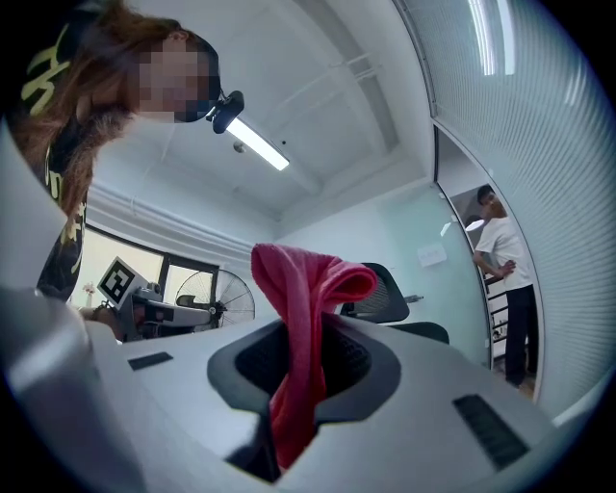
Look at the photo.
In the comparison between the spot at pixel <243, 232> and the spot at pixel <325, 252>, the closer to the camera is the spot at pixel <325, 252>.
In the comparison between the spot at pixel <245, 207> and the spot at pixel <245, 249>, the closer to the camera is the spot at pixel <245, 249>.
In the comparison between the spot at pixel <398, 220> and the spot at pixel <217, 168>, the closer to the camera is the spot at pixel <398, 220>.
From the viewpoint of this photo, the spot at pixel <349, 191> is eight feet away.
